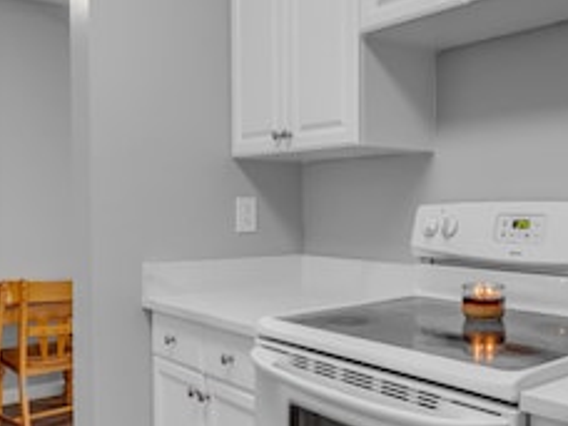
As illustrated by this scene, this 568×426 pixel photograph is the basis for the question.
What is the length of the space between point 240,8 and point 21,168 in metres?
2.63

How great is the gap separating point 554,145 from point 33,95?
145 inches

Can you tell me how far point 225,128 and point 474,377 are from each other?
155 centimetres

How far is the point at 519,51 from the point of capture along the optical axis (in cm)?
183

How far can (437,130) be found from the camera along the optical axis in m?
2.09

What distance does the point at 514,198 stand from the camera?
1845 mm

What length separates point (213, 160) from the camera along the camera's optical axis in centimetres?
247

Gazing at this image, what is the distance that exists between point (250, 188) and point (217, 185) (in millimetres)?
134

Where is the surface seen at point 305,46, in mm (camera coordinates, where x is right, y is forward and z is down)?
(80, 2126, -520)

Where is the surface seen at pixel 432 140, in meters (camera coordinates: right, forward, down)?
(0.47, 2.09, -0.23)

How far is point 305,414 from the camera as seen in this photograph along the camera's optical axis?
1569 millimetres

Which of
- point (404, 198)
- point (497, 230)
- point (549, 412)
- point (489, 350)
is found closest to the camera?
point (549, 412)

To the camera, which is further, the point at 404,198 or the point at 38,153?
the point at 38,153

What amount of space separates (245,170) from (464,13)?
1094 mm

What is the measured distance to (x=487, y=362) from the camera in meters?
1.22

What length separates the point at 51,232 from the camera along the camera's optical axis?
4685mm

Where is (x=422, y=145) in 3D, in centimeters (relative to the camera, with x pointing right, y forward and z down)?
(44, 207, -21)

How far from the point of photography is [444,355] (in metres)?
1.29

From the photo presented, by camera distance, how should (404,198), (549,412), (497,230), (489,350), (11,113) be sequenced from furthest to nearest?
(11,113), (404,198), (497,230), (489,350), (549,412)

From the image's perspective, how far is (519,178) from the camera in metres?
1.83

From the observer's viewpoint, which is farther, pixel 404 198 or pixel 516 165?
pixel 404 198

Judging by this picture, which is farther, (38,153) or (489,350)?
(38,153)

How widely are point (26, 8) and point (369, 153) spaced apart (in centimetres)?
314
